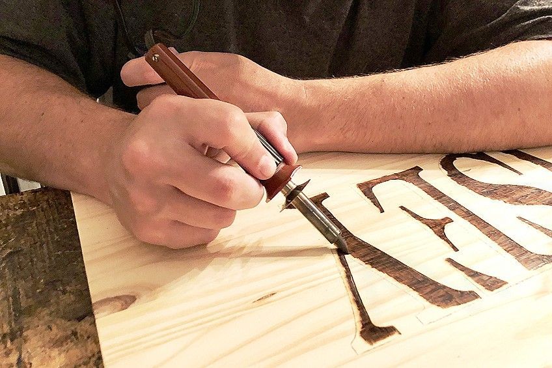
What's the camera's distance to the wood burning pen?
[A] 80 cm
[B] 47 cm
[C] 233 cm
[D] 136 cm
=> [B]
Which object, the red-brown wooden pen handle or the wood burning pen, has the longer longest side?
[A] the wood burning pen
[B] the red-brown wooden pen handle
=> [A]
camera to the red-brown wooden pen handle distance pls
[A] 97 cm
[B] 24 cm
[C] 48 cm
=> [C]
